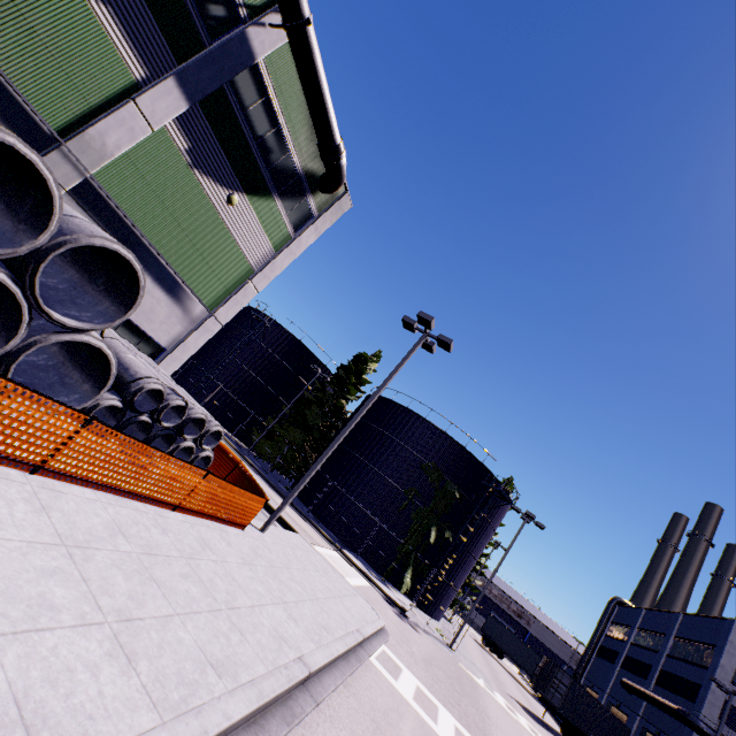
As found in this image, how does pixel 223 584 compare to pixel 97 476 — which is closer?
pixel 97 476

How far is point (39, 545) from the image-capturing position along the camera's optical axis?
172 inches

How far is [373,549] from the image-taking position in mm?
28562

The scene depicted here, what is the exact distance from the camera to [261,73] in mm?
14133

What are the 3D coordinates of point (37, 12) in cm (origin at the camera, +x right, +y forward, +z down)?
(-835, 930, -899)

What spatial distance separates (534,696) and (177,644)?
5286 cm

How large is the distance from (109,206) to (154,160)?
2219 millimetres

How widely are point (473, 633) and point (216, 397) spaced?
5229cm

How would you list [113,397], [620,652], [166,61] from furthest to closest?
[620,652] > [166,61] > [113,397]

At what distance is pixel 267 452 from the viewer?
3434 cm

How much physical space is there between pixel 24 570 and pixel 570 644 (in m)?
88.5

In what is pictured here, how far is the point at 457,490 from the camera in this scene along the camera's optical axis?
1192 inches

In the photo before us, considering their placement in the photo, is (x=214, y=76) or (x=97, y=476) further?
(x=214, y=76)

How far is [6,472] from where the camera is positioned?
509 cm

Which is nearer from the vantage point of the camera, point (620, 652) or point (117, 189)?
point (117, 189)

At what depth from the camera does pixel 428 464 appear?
3084 cm

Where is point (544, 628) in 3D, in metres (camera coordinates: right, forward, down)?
(32.44, 67.62, 47.87)

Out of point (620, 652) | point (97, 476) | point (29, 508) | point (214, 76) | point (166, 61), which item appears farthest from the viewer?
point (620, 652)

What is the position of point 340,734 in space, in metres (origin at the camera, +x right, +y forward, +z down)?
(-0.46, 6.24, 6.21)

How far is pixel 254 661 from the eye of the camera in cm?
563

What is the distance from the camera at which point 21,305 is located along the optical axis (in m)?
6.71

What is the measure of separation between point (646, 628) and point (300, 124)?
5665 centimetres

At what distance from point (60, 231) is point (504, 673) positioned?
163 ft
